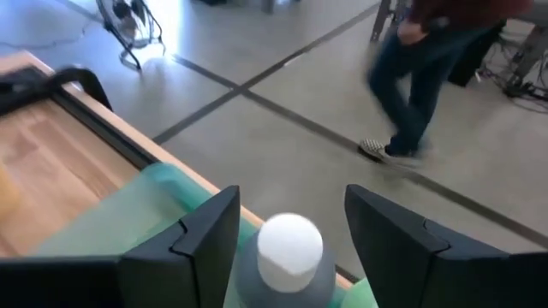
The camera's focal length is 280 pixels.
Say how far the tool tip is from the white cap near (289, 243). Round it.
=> 2 cm
